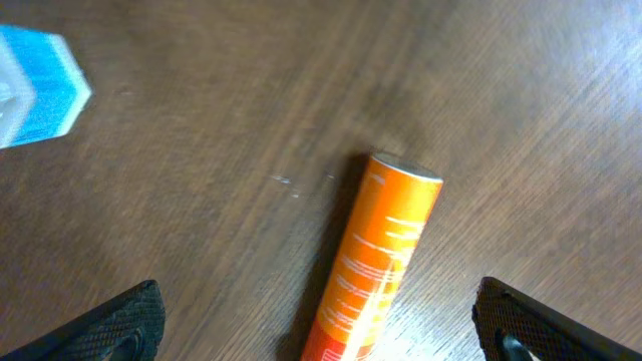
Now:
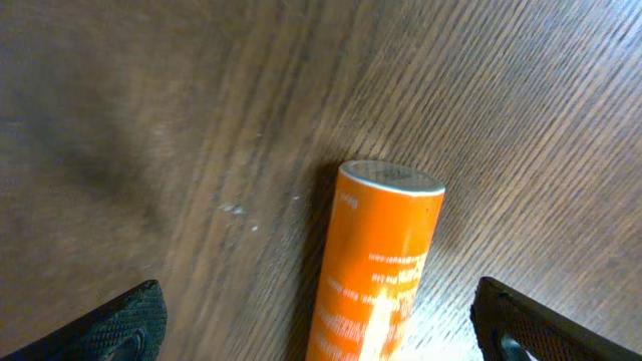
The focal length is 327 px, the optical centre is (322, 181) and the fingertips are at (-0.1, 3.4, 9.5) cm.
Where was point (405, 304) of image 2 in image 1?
[405, 257]
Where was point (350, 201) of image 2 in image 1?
[378, 179]
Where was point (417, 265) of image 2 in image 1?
[417, 230]
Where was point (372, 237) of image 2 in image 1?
[391, 207]
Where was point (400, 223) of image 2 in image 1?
[411, 198]
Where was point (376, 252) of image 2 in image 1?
[392, 217]
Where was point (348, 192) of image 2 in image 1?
[377, 172]
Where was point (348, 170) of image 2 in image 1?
[378, 158]
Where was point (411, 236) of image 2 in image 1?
[417, 209]
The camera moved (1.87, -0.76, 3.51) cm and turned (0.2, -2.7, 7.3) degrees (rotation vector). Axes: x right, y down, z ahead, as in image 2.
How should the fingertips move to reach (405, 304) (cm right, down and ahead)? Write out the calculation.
Same point in image 1: (405, 257)
Lens distortion: small
Corrected for the turn = (405, 257) rotated by (-0.2, 2.7, -7.3) degrees = (431, 247)
Disparity in y = 247 − 304 = -57 px
Pixels from centre = 247 − 181 = 66 px
Depth = (focal length × move down − pixels from centre × move ahead) ÷ disparity = (327 × (-0.76) − 66 × 3.51) ÷ (-57) = (-248.52 − 231.66) ÷ (-57) = -480.18 ÷ (-57) = 8.4 cm
Right of the camera = (x − centre x) × depth ÷ focal length = (405 − 322) × 8.4 ÷ 327 = 2.1 cm
Down from the camera = (y − centre y) × depth ÷ focal length = (304 − 181) × 8.4 ÷ 327 = 3.2 cm
From the fingertips = (right, down, depth) − fingertips = (2.1, 3.2, 8.4) − (-0.1, 3.4, 9.5) = (2.2, -0.2, -1.1) cm
Would closing now pinch that exact spot? maybe
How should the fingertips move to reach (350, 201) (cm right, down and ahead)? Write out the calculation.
Same point in image 1: (378, 179)
Lens distortion: small
Corrected for the turn = (378, 179) rotated by (-0.2, 2.7, -7.3) degrees = (393, 172)
Disparity in x = 393 − 350 = 43 px
Pixels from centre = 393 − 322 = 71 px
Depth = (focal length × move right − pixels from centre × move ahead) ÷ disparity = (327 × 1.87 − 71 × 3.51) ÷ 43 = (611.49 − 249.21) ÷ 43 = 362.28 ÷ 43 = 8.4 cm
Right of the camera = (x − centre x) × depth ÷ focal length = (350 − 322) × 8.4 ÷ 327 = 0.7 cm
Down from the camera = (y − centre y) × depth ÷ focal length = (201 − 181) × 8.4 ÷ 327 = 0.5 cm
From the fingertips = (right, down, depth) − fingertips = (0.7, 0.5, 8.4) − (-0.1, 3.4, 9.5) = (0.8, -2.9, -1.1) cm
Would closing now pinch that exact spot? no
